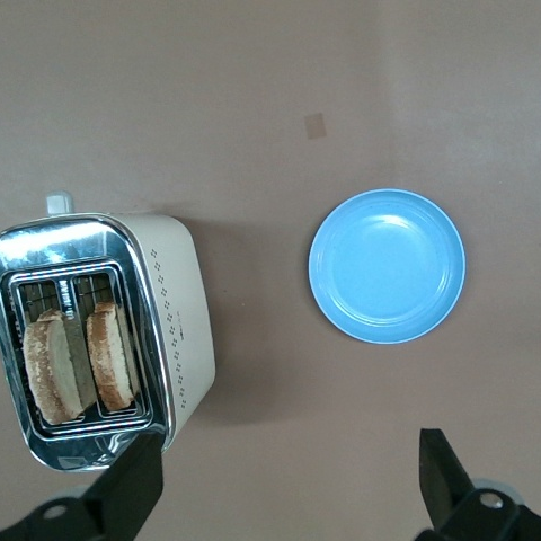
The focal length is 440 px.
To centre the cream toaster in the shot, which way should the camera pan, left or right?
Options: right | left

left

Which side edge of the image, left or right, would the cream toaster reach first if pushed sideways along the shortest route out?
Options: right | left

left

